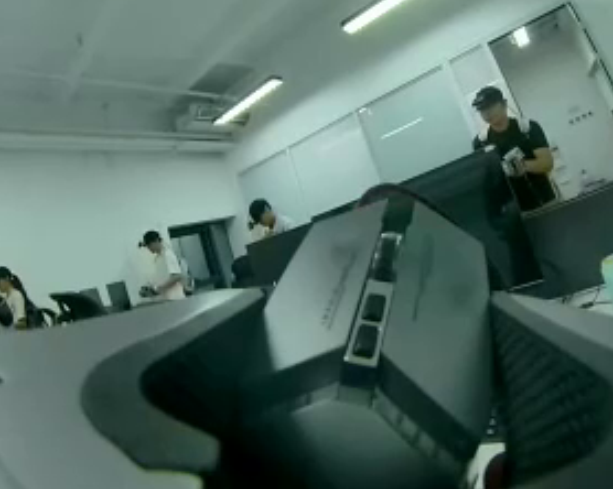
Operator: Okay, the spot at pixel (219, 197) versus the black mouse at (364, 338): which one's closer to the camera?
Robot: black mouse at (364, 338)
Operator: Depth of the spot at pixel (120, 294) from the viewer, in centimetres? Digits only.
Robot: 366.6
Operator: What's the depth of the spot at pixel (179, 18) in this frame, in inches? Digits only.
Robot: 111.6
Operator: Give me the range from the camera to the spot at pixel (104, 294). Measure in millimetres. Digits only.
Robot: 4091
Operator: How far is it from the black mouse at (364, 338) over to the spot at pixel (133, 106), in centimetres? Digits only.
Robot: 514.7
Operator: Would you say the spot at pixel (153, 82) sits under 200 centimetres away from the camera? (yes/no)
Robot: no
